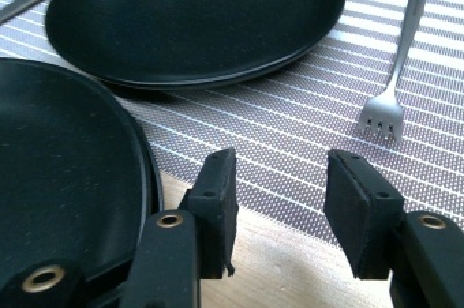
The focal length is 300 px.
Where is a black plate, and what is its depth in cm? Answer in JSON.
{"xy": [167, 44], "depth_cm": 20.7}
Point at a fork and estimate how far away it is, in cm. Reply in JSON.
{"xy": [381, 113], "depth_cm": 16.9}
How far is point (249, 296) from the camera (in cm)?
12.2
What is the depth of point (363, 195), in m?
0.076
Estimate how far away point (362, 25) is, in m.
0.229
